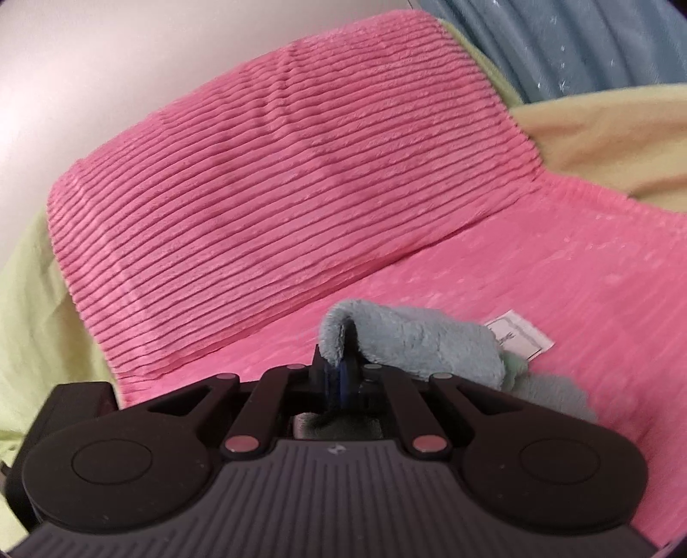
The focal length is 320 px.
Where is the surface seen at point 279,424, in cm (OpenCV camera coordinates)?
(-1.3, 3.3, 6.8)

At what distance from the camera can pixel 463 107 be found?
17.88 inches

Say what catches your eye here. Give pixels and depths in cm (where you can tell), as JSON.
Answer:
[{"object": "grey cloth", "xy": [411, 343], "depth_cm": 11.6}, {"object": "green sheet", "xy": [34, 301]}]

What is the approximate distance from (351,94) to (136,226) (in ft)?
1.26

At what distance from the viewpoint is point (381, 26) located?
0.46 meters

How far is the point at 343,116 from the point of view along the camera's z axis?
44.6 cm

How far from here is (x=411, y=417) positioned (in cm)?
6.7

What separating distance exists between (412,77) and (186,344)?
557 mm

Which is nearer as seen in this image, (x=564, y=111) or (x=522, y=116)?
(x=564, y=111)

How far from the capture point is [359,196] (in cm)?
45.0

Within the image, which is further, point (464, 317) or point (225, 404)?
point (464, 317)

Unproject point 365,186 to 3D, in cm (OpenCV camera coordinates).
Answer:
(4.2, -13.5, 45.0)

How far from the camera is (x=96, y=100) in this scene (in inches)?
19.18

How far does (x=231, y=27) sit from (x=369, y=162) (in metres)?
0.47

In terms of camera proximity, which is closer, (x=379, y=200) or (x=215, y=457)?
(x=215, y=457)

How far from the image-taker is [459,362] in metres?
0.12

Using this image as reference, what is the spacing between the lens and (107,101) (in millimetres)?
496

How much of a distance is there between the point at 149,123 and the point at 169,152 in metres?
0.09
